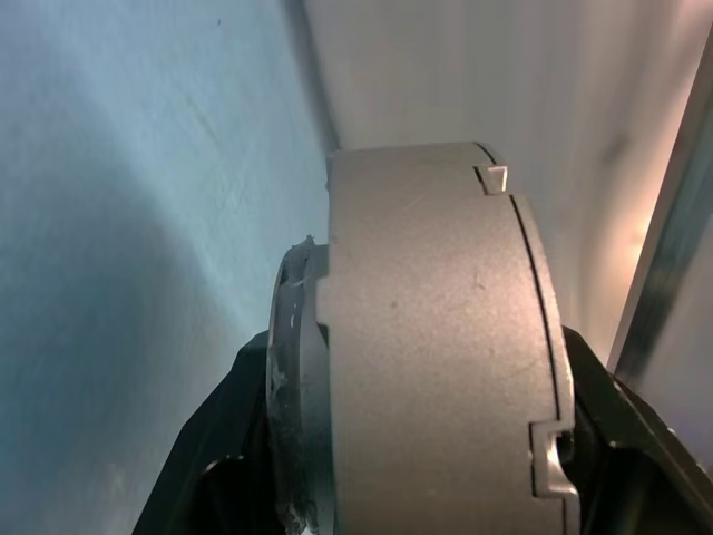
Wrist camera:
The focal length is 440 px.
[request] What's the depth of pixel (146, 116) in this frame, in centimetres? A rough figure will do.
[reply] about 17 cm
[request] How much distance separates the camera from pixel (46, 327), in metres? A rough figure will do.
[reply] about 0.12 m
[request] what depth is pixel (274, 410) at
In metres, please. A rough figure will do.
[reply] about 0.07 m
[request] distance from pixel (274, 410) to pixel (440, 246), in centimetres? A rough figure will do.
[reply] about 4 cm
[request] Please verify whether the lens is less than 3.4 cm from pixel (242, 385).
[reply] no
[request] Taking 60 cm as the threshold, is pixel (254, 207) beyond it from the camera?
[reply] no
